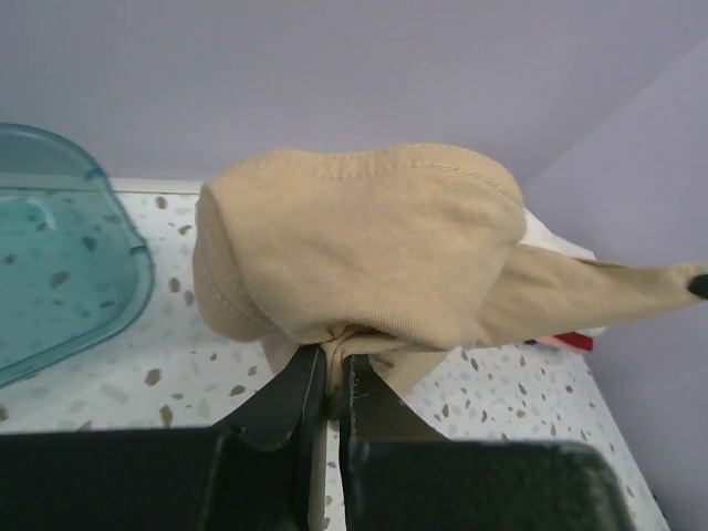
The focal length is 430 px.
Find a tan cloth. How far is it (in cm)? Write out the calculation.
Position in the image: (384, 253)
Edge pixels: (443, 145), (453, 347)
Apparent size = √((453 - 443)² + (347 - 145)²) = 202 px
Physical size ≈ 6.3 cm
Depth = focal length · physical size / apparent size = 430 · 6.3 / 202 = 13.4 cm
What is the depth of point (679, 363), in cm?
75.4
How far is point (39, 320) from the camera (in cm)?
42.6
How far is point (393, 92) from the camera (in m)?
0.590
